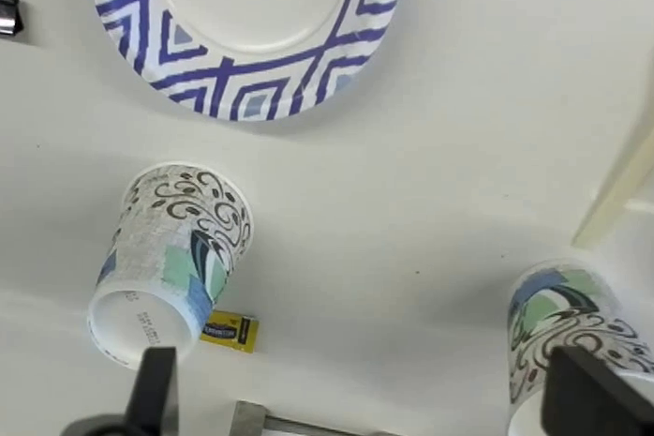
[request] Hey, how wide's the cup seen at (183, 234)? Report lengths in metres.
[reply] 0.068 m
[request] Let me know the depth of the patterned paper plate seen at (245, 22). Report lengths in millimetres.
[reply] 364 mm
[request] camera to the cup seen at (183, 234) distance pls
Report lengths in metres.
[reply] 0.379 m
